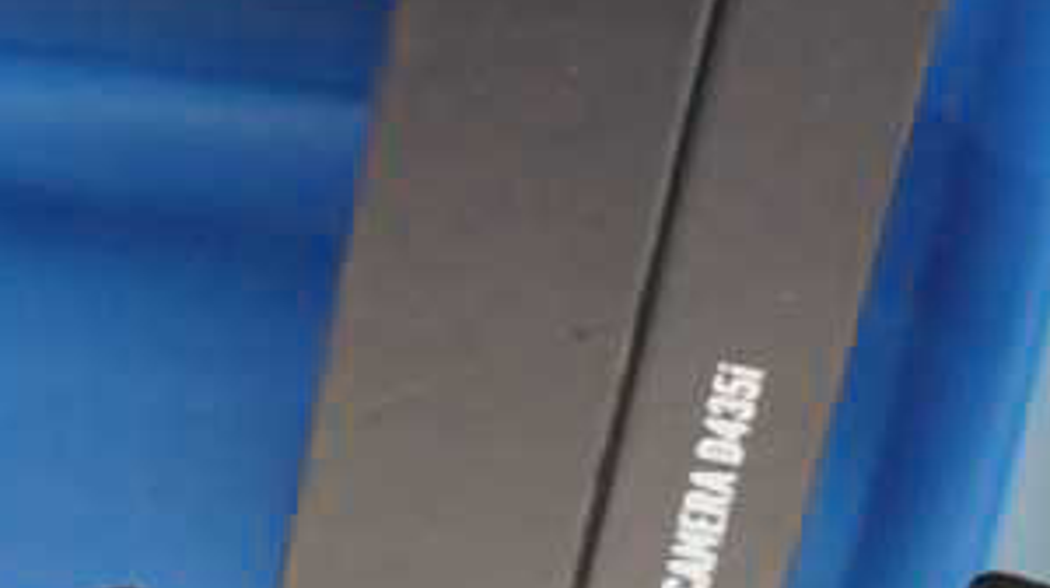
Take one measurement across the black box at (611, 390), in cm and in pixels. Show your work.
Actual size ≈ 5.1 cm
Edges: (334, 326), (828, 441)
Size in the image = √((828 − 334)² + (441 − 326)²) = 507 px
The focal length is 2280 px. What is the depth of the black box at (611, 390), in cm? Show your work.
Distance from the camera = focal length × actual size / size in the image = 2280 × 5.1 / 507 = 22.9 cm
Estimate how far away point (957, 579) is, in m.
0.333
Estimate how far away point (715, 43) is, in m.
0.220
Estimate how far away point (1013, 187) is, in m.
0.315
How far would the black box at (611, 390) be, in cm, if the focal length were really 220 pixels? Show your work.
Distance from the camera = focal length × actual size / size in the image = 220 × 5.1 / 507 = 2.2 cm
